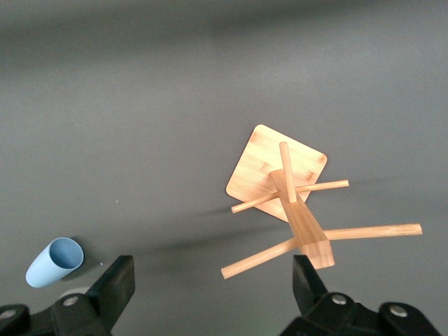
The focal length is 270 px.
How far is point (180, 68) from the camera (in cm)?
54.4
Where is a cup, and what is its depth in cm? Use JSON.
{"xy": [54, 262], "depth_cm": 55.3}
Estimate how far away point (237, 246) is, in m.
0.600
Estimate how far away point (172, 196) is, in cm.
59.0
